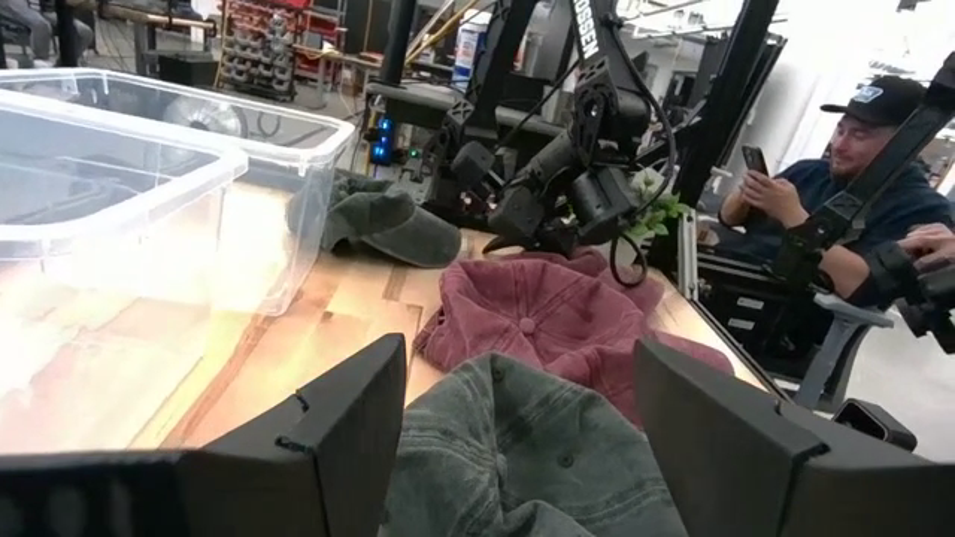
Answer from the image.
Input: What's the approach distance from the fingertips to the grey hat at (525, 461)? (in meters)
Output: 0.132m from the fingertips.
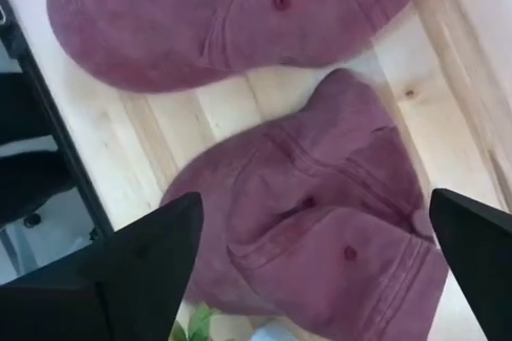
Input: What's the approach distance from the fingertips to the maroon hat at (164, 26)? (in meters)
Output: 0.118m from the fingertips.
